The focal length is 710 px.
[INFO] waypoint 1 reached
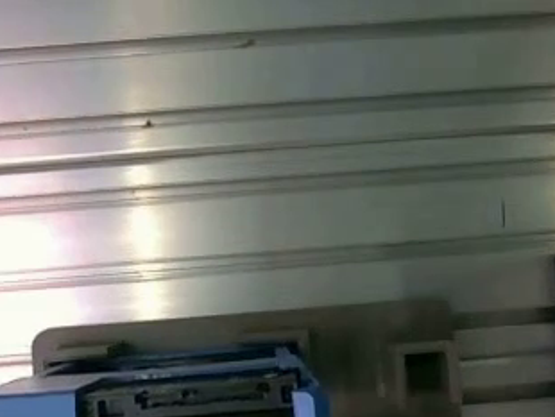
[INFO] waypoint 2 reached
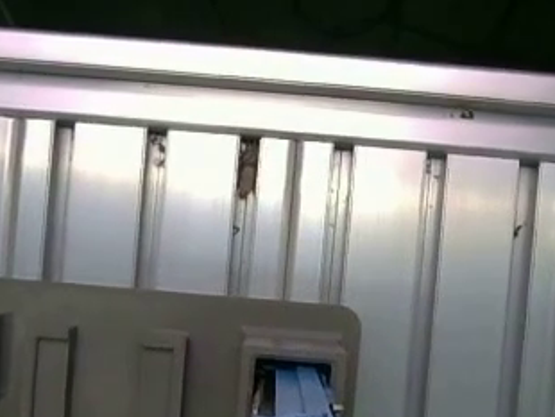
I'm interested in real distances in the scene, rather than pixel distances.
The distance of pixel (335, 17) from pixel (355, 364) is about 935 mm.
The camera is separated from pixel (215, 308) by 293 mm.
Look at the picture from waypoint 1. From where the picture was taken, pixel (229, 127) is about 386 mm away.
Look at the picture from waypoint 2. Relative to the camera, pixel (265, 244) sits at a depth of 305 mm.
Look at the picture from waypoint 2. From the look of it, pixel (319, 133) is 308 mm from the camera.
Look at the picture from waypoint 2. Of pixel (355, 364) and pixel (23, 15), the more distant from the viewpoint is pixel (23, 15).
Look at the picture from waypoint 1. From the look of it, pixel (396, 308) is 370 mm from the camera.
